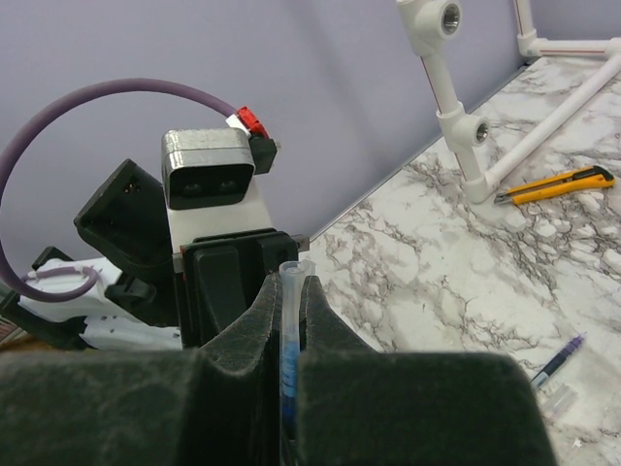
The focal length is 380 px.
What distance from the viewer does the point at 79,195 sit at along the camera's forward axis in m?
0.571

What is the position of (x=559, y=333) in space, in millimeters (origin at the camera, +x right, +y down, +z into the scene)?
(276, 110, 422)

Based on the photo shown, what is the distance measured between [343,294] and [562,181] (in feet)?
1.172

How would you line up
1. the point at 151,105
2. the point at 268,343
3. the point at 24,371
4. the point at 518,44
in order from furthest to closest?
the point at 518,44
the point at 151,105
the point at 268,343
the point at 24,371

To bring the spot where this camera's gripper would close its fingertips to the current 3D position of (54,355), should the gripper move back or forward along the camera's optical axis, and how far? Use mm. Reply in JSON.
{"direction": "back", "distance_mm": 115}

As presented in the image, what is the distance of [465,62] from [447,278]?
1.542 feet

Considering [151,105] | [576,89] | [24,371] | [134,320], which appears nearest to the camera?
[24,371]

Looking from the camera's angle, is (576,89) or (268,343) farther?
(576,89)

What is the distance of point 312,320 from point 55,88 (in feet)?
1.858

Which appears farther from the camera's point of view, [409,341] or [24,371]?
[409,341]

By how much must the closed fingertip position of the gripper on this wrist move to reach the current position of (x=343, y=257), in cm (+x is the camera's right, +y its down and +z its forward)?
(5.7, 1.9, 51.4)

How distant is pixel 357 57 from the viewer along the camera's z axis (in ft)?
2.125

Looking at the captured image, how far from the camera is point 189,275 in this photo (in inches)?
7.75

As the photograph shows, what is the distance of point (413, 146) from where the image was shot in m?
0.787

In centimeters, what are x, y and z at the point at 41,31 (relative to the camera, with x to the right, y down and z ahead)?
(-33.5, -25.1, 46.3)

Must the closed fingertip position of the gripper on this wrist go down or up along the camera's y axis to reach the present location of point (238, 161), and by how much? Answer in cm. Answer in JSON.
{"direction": "up", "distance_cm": 5.5}

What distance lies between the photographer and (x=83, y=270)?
15.34 inches

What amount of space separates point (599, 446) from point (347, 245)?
42.4cm

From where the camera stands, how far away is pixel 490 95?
784 mm

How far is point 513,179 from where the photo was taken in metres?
0.590

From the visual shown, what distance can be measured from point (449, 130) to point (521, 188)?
15.7 cm

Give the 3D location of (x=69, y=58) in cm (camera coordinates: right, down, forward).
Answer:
(-31.6, -22.9, 48.6)

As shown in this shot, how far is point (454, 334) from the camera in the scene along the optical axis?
0.481m

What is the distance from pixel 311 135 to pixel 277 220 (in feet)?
0.569

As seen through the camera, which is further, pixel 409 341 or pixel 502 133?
pixel 502 133

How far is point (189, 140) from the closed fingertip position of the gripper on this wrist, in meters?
0.087

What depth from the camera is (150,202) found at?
0.261m
